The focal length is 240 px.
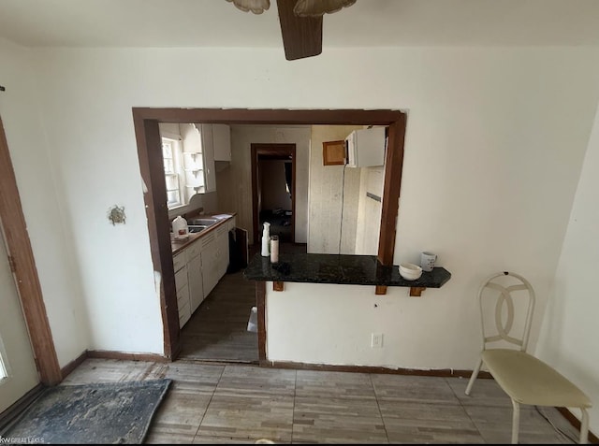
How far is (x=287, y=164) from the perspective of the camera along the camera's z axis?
785 cm

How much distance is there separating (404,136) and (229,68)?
3.91ft

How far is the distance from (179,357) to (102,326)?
659 mm

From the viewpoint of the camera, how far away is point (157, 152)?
1718 millimetres

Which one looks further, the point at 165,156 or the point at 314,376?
the point at 165,156

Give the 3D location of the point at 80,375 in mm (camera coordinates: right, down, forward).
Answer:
(-1665, 1163, 1807)

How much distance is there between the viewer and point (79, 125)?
160cm

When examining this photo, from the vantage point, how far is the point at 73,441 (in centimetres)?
141

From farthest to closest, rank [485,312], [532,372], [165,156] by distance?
[165,156]
[485,312]
[532,372]

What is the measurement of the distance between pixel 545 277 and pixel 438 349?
35.2 inches

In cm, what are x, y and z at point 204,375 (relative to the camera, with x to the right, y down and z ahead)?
(-74, 119, 185)

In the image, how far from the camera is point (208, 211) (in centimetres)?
421

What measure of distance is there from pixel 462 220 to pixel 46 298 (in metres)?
2.92

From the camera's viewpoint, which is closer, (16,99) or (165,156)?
(16,99)

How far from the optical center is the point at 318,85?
149 centimetres

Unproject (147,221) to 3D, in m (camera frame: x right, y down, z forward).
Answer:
(-1.10, -0.01, 1.71)

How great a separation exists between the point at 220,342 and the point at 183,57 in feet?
7.42

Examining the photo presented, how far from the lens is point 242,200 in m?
4.94

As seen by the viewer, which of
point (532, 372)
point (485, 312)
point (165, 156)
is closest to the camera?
point (532, 372)

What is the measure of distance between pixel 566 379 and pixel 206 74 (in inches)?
113

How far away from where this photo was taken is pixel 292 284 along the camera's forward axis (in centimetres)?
178

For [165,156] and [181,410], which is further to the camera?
[165,156]

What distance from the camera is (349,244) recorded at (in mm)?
3619
